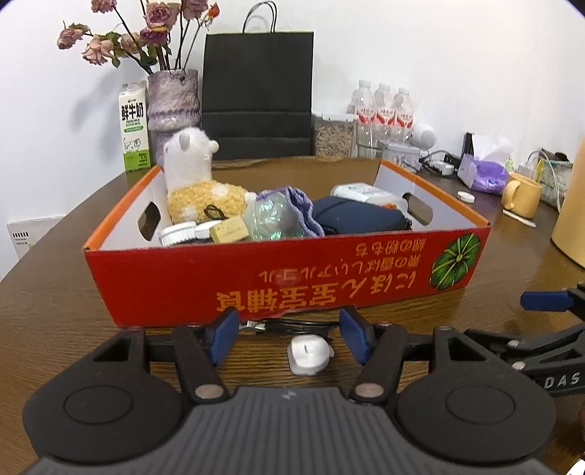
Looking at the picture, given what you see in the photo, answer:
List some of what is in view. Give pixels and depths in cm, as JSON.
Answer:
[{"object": "plush alpaca", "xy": [199, 183], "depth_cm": 28.6}, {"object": "purple cloth", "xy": [302, 208], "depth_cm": 22.1}, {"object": "red cardboard box", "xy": [293, 281], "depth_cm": 18.0}, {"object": "white charger", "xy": [309, 353], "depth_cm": 16.7}, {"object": "black paper bag", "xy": [258, 95], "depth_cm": 55.1}, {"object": "milk carton", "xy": [134, 126], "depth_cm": 55.4}]

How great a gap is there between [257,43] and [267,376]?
63.5cm

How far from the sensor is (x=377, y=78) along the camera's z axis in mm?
639

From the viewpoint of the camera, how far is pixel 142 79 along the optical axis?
57.1cm

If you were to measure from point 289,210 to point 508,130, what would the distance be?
1.036m

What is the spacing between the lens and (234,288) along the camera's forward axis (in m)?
0.173

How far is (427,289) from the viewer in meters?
0.220

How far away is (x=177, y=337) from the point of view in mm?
88

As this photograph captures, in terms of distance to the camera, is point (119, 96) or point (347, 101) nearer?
point (119, 96)

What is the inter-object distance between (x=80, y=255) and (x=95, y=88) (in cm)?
63.7

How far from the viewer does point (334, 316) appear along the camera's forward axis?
0.206 meters

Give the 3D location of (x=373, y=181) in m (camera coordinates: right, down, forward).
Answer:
(0.129, -0.098, 0.404)

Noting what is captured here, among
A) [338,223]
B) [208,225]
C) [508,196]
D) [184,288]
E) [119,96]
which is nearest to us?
[184,288]

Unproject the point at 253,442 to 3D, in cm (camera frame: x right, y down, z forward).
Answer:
(-0.7, 3.8, 4.2)

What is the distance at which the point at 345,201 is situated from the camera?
0.921 feet

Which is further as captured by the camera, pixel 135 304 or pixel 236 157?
pixel 236 157

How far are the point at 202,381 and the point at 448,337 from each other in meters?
0.083

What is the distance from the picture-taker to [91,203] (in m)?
0.410
